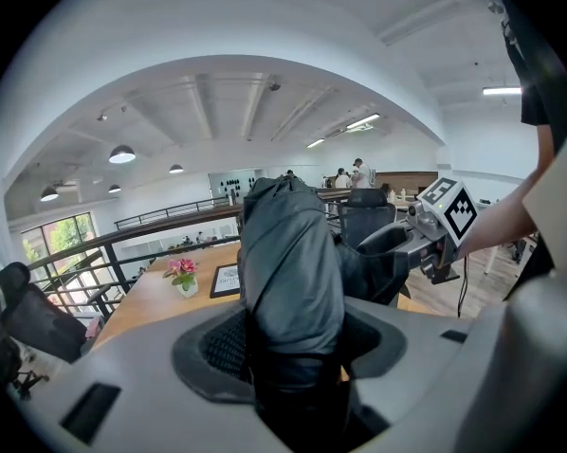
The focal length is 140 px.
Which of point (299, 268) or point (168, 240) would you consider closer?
point (299, 268)

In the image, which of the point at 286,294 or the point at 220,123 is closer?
the point at 286,294

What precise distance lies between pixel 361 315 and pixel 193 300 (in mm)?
540

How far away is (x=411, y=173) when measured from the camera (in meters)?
3.14

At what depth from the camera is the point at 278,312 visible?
3.31 inches

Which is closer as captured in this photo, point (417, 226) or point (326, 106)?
point (417, 226)

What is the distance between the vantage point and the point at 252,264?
9.8 cm

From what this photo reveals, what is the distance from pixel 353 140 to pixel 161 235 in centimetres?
784.8

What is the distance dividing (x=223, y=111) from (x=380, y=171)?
5123 mm

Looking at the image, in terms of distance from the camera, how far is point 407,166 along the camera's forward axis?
319.8 centimetres

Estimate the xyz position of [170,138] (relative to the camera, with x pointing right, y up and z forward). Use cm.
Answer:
(-361.6, 279.2, 346.2)

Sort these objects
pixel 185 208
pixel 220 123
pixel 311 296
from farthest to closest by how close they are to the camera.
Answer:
pixel 185 208
pixel 220 123
pixel 311 296

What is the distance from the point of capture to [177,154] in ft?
13.51

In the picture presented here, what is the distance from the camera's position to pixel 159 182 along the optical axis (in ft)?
13.81

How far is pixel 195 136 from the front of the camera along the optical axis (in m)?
4.04

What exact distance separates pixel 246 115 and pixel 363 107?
10.687 ft

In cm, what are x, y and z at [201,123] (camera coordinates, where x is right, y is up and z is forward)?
(-242.0, 302.1, 335.9)

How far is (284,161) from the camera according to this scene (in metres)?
5.76

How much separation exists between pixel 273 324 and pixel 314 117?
5234 mm

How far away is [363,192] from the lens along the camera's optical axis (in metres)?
1.13

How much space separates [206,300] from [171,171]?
545.2 cm

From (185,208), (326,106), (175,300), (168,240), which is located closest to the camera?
(175,300)

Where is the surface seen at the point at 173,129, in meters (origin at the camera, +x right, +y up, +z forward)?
(-3.291, 2.910, 3.204)
